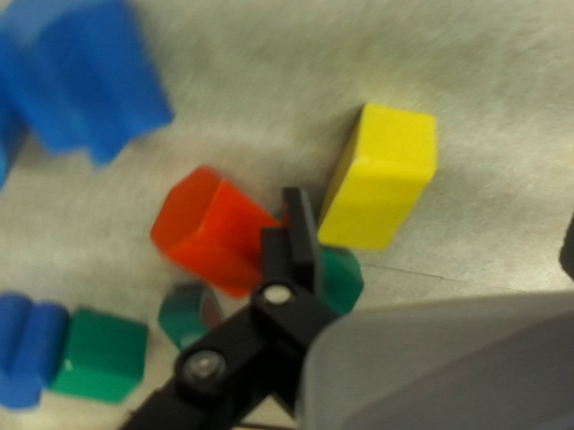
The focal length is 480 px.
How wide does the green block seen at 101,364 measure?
41mm.
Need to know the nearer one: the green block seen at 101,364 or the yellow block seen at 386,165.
The yellow block.
